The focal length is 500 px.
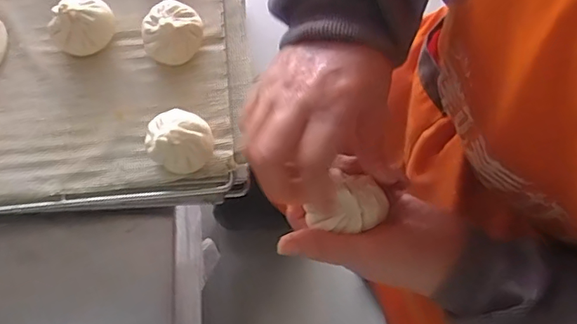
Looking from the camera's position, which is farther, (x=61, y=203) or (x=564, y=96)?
(x=61, y=203)

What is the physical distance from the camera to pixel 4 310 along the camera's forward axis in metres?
0.446

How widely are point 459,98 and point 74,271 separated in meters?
0.362

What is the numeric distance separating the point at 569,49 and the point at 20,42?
1.547ft

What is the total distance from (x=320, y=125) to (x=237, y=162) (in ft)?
0.587

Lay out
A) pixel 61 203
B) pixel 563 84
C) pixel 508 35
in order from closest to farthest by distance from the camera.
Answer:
pixel 563 84
pixel 508 35
pixel 61 203

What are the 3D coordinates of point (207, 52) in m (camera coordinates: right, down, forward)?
(-0.078, -0.106, 0.486)

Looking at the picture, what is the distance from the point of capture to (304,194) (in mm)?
312

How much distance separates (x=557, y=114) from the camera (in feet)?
0.843

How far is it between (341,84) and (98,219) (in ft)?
0.988

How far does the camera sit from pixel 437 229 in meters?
0.340

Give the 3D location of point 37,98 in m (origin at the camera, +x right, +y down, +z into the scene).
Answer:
(-0.232, -0.059, 0.469)

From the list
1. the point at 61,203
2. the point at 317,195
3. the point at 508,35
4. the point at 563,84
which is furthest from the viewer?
the point at 61,203

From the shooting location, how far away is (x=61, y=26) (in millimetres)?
458

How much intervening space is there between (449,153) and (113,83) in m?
0.315

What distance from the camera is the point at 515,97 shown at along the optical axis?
0.926 feet

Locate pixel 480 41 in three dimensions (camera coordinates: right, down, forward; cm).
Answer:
(11.7, -7.4, 30.4)

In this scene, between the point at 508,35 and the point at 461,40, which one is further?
the point at 461,40

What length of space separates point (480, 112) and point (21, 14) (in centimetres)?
44.6

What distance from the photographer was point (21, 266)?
1.533ft

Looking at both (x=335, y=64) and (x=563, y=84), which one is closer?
(x=563, y=84)

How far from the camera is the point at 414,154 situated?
47.9 centimetres

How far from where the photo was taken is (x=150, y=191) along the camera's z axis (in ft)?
1.457
